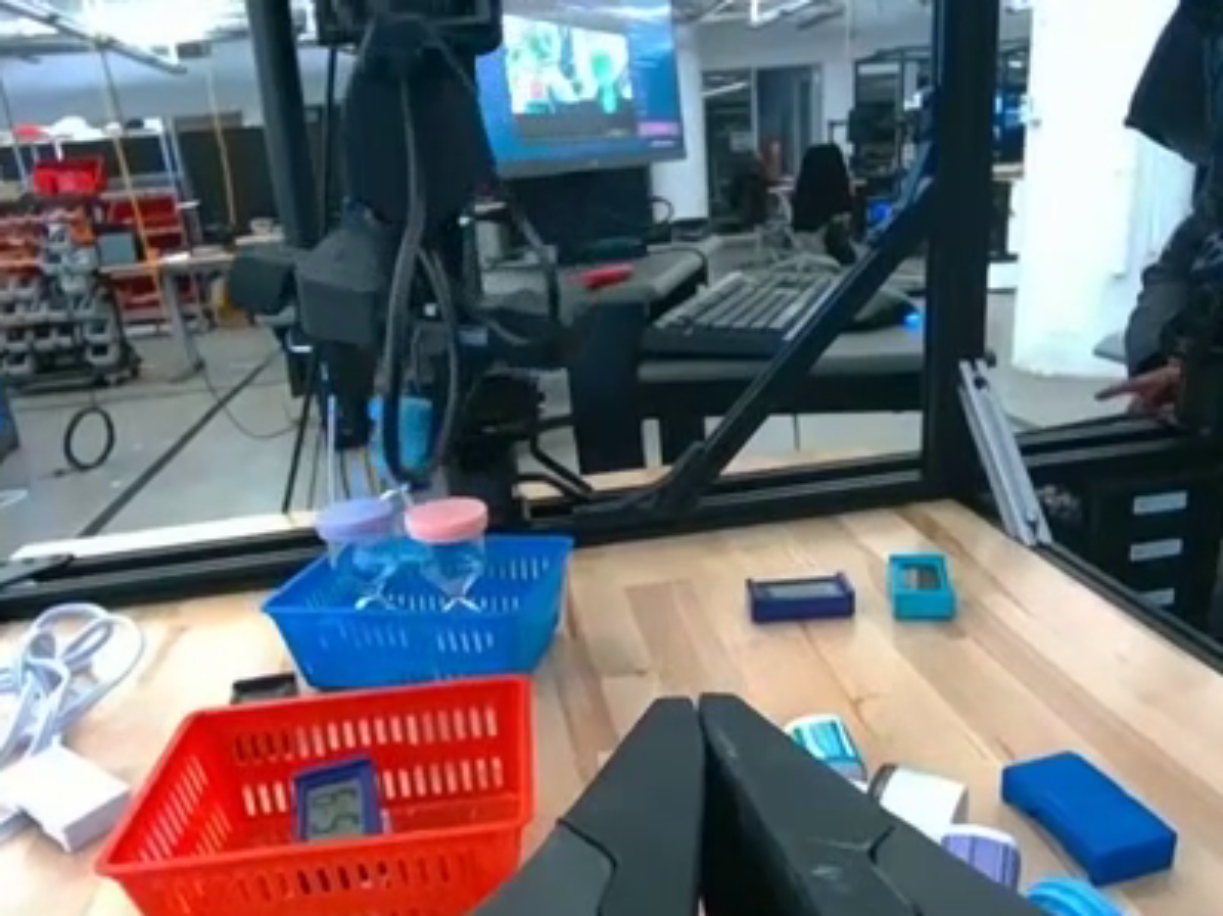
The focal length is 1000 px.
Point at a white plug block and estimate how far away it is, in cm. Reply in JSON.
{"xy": [56, 785], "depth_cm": 46.6}
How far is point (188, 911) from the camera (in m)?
0.351
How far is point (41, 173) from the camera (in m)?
4.307
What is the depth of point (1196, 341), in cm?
77.8
